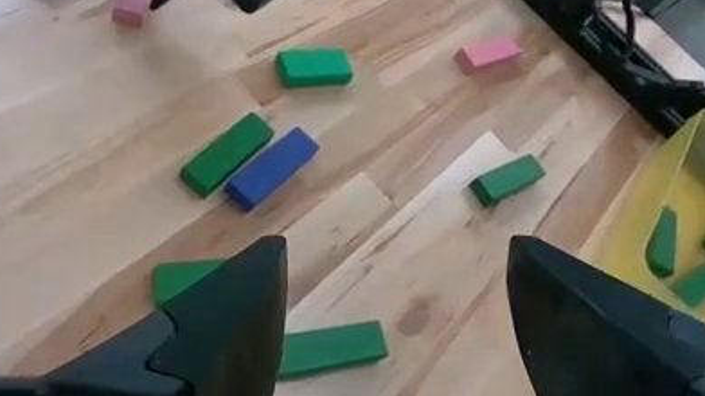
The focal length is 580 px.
(1) How much distance separates the camera from the spot at (x=193, y=6)? Tell me briefly.
Solution: In this image, the depth of the spot at (x=193, y=6) is roughly 18.9 in.
(2) How much distance separates the camera from the spot at (x=536, y=328)? Tell me briefly.
Solution: In this image, the depth of the spot at (x=536, y=328) is roughly 3.7 in.
(3) How much distance separates the camera from the spot at (x=454, y=22)? Tell me briefly.
Solution: In this image, the depth of the spot at (x=454, y=22) is roughly 23.7 in.
(4) How much distance separates the camera from the spot at (x=536, y=110)? Tell me briefly.
Solution: In this image, the depth of the spot at (x=536, y=110) is roughly 23.1 in.
(5) How much distance separates the camera from the spot at (x=389, y=35)? Tell me briefly.
Solution: In this image, the depth of the spot at (x=389, y=35) is roughly 21.9 in.
